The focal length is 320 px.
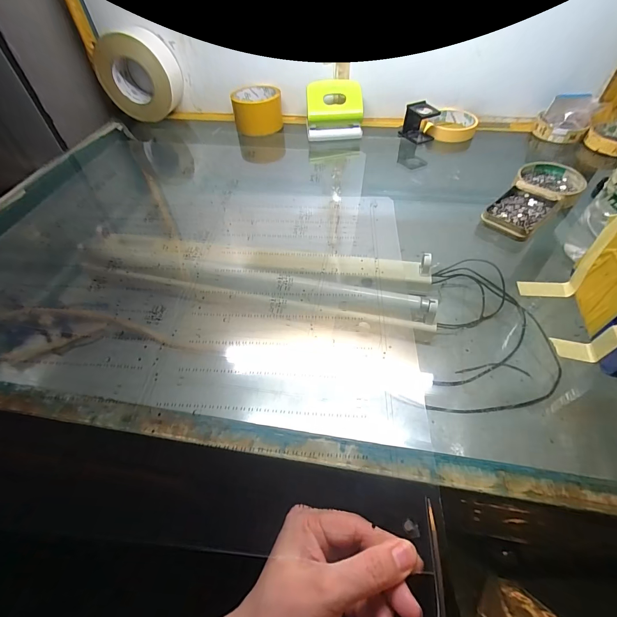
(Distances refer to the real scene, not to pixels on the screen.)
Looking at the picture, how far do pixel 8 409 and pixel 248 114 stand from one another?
0.579m

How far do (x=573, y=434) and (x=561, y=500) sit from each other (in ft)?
0.841

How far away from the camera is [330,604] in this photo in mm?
176

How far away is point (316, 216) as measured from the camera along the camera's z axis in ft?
1.444

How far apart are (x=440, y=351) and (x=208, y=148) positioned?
0.644 m

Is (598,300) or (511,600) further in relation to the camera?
(511,600)

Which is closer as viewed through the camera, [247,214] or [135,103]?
[247,214]

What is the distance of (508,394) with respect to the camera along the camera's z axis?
1.472 ft

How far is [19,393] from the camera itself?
28.8 cm

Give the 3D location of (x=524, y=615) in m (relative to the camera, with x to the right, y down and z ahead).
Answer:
(0.502, 0.713, 0.752)

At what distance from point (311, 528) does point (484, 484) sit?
129 mm

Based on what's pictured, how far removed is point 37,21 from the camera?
693 millimetres

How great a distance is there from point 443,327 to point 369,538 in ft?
1.249

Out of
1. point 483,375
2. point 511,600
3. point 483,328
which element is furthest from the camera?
point 511,600

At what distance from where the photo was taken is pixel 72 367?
1.723ft

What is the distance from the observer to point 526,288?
0.347 m

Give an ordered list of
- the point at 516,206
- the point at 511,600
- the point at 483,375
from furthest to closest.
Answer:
1. the point at 511,600
2. the point at 483,375
3. the point at 516,206

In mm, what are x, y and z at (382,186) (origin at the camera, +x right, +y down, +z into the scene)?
(178, -293, 775)

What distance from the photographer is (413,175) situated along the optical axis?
0.738m

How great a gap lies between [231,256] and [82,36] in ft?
1.889

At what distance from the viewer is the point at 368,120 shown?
0.645m

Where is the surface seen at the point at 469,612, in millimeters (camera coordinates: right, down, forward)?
(381, 719, 765)

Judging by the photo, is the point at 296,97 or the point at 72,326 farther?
the point at 296,97
